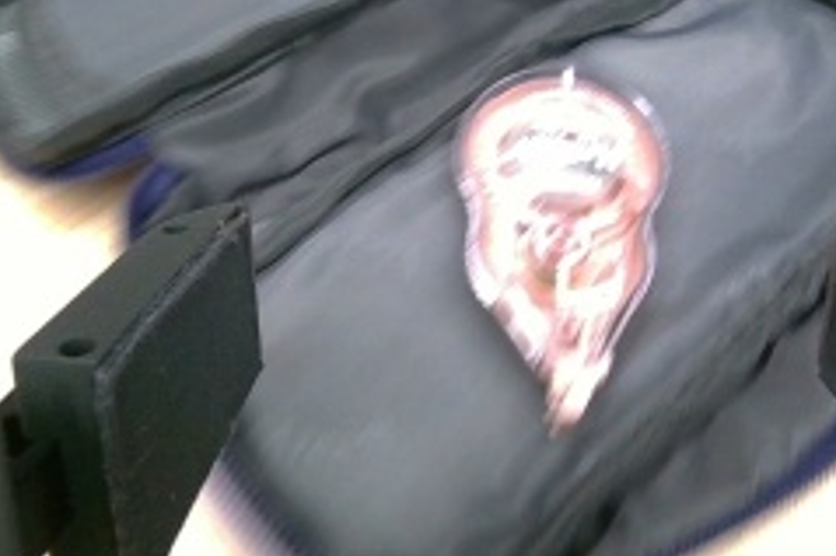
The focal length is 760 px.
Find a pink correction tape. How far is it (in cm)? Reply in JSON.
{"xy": [561, 148], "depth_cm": 19.6}
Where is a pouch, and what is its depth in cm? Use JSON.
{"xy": [260, 43], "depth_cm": 17.5}
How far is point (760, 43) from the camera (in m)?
0.214
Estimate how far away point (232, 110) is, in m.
0.177
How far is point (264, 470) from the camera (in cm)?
16.2
